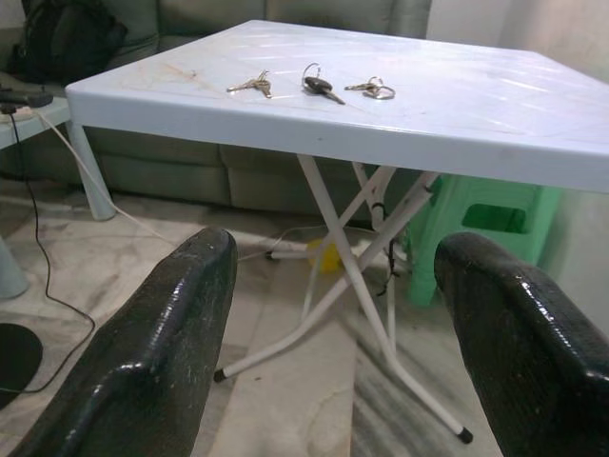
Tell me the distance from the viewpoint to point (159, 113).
Point (159, 113) sits about 413 mm away.
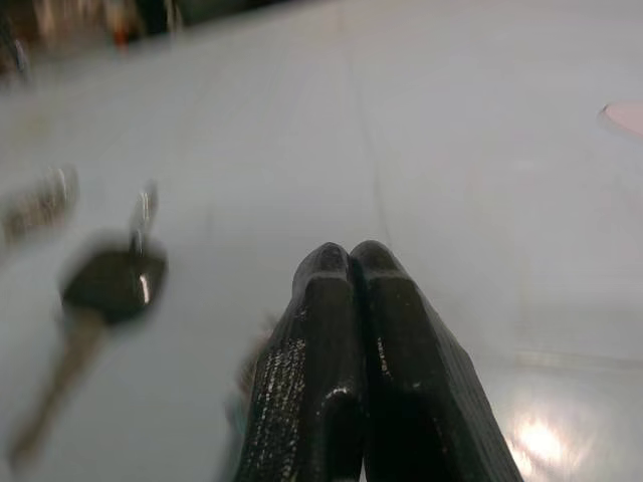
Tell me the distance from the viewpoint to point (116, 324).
Point (116, 324) sits about 144 mm away.
